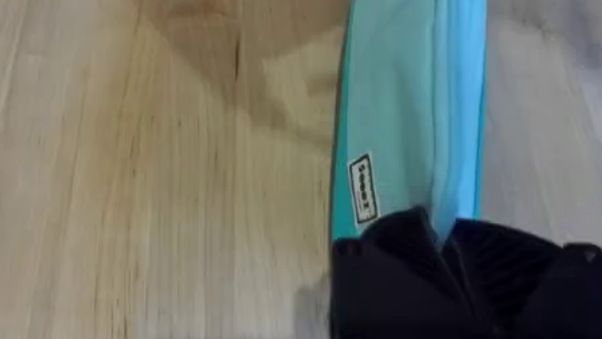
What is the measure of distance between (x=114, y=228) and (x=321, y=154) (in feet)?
0.409

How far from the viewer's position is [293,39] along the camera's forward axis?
12.83 inches

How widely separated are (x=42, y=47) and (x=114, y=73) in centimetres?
5.1

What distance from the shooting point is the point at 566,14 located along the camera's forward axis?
33.7 cm

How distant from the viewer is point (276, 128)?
0.301 metres

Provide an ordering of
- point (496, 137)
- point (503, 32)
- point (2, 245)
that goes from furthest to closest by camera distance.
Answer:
point (503, 32) > point (496, 137) > point (2, 245)

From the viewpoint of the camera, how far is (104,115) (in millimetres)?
303

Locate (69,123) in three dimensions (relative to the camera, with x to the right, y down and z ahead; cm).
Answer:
(-13.9, -2.8, 30.1)

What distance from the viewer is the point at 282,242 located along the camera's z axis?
27.4 cm

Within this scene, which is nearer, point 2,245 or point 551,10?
point 2,245

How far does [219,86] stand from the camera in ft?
1.023

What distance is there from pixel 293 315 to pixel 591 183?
0.640 ft

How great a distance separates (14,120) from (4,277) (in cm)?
9.5

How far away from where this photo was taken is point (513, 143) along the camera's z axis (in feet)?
0.981

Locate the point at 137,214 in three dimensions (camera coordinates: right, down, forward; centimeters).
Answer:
(-9.2, 2.5, 28.0)

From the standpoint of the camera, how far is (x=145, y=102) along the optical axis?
307 mm

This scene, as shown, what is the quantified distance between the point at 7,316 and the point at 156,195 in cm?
9.6

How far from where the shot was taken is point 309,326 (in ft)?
0.845

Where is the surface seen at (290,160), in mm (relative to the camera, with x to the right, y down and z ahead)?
(-6, -5, 293)

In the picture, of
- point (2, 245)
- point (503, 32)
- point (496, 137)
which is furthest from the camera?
point (503, 32)

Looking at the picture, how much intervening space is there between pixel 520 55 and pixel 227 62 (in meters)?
0.194

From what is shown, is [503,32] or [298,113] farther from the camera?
[503,32]

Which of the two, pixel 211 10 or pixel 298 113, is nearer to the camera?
pixel 298 113
